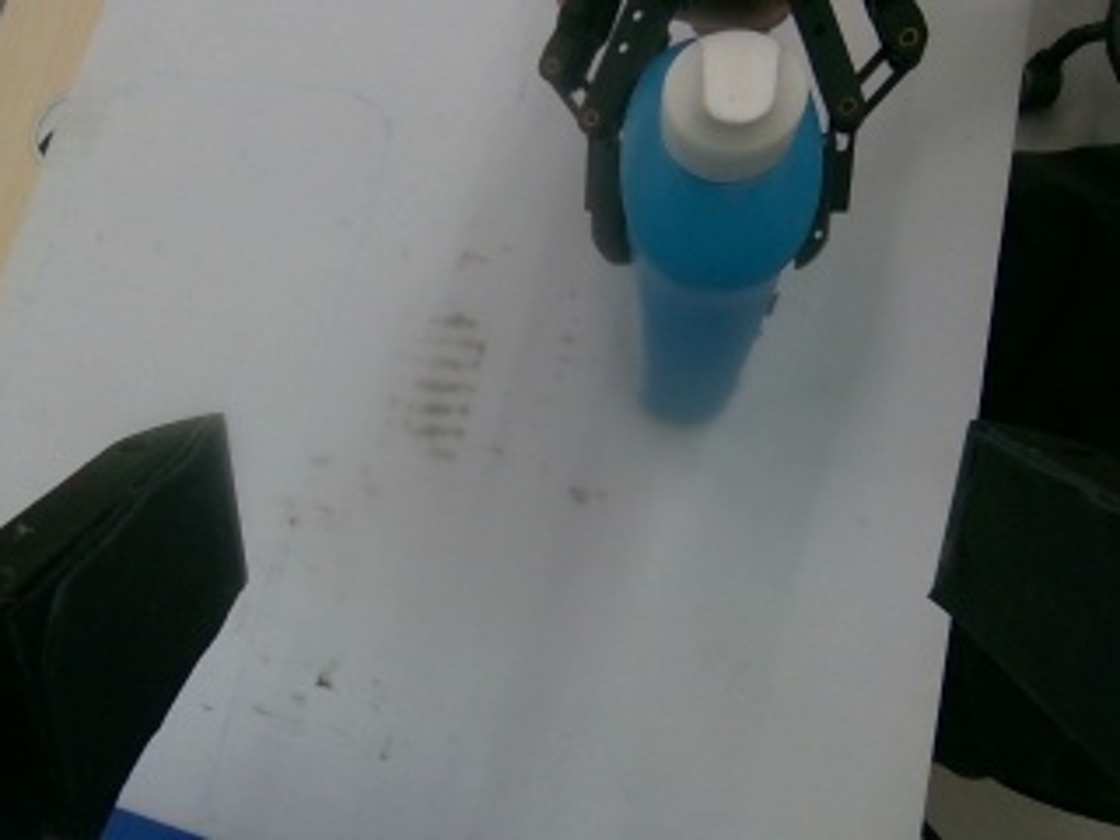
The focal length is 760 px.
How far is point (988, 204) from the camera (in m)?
0.350
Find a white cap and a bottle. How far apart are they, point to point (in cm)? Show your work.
White cap: at (736, 96), depth ~ 16.3 cm
Bottle: at (726, 145), depth ~ 17.2 cm
Difference across the image ~ 0.8 cm
Depth difference = 17.2 - 16.3 = 0.9 cm
Distance = sqrt(difference across the image**2 + depth difference**2) = sqrt(0.8**2 + 0.9**2) = 1.2 cm
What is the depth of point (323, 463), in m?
0.368
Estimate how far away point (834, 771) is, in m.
0.308
